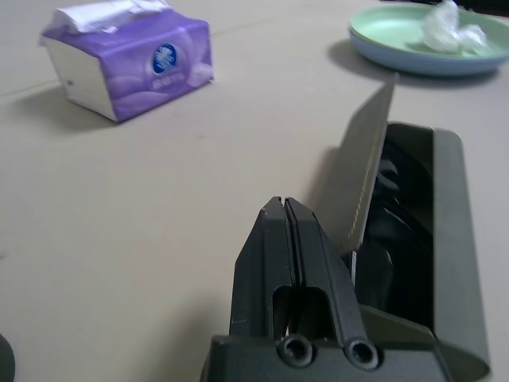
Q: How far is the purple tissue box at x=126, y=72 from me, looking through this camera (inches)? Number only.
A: 10
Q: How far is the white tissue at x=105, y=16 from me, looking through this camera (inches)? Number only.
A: 10
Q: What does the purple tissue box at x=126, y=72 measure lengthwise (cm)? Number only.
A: 14
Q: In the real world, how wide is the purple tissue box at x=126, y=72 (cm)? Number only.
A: 8
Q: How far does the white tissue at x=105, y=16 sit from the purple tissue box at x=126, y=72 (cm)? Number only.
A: 6
